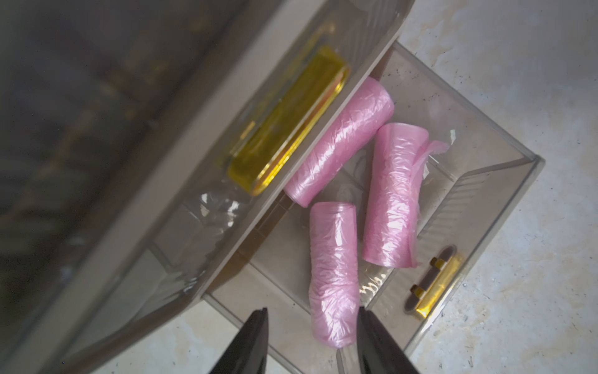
> Looking at this frame, should the TCP go left to align with the pink roll at pixel (366, 113)?
No
> Along the line the hand is pointing, how far ahead of the fingertips does the pink roll at pixel (366, 113) lie? Answer in cm. No need to be exact.
Approx. 9 cm
> To get the tool pointing straight at the table roll at pixel (333, 221), which way do I go and by how much? Answer in cm. No need to be exact.
Right by 2 cm, up by 1 cm
> State the up/down offset of the pink roll at pixel (366, 113) from the gripper's pointing line in the gripper's frame. Answer in cm. No need to be exact.
Up by 7 cm
> Estimate depth: the table roll at pixel (333, 221). Answer in cm. No need to be exact.
Approx. 14 cm
